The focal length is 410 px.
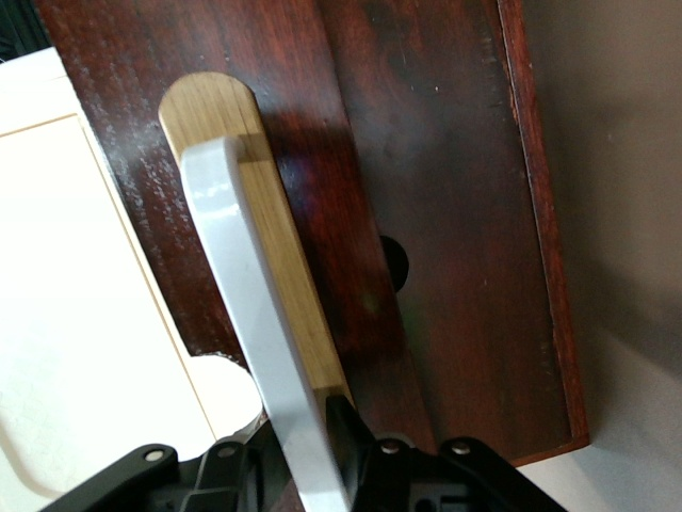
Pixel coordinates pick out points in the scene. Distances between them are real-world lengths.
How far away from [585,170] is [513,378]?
0.461 feet

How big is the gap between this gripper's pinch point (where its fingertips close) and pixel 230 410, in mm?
143

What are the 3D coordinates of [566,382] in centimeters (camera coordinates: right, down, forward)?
(14.9, 8.1, 27.6)

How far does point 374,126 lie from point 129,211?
0.14 metres

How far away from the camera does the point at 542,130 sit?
235mm

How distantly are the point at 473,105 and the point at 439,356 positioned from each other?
155mm

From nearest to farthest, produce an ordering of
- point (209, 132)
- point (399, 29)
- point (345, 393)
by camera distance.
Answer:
point (209, 132) → point (345, 393) → point (399, 29)

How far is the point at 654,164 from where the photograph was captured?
0.16 m

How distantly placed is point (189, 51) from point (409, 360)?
0.13 metres

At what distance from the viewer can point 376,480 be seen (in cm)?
9.4

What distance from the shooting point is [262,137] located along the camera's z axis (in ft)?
0.41

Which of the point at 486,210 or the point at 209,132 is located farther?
the point at 486,210

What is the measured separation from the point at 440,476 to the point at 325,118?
0.364 feet

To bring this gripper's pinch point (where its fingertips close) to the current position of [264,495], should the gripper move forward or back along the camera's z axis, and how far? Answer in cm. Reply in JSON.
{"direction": "back", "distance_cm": 3.9}

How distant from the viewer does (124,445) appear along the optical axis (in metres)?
0.28

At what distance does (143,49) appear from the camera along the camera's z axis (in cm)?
12.6

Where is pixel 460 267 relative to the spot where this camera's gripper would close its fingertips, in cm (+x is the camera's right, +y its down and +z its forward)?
(8.4, -4.9, 9.1)

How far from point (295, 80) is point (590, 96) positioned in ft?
0.47

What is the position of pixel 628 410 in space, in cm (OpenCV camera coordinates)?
(16.0, 8.4, 23.2)

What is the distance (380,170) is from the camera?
0.24 m

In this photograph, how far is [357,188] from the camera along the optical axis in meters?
0.14

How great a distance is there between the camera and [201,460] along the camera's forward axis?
0.11 m

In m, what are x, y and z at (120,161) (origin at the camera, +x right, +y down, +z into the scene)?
(-0.073, -0.033, 0.135)

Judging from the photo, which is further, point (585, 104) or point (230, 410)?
point (230, 410)

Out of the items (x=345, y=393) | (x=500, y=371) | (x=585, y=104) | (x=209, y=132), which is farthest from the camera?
(x=500, y=371)

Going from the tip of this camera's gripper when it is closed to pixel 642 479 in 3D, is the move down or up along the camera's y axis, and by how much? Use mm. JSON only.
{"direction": "down", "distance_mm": 73}
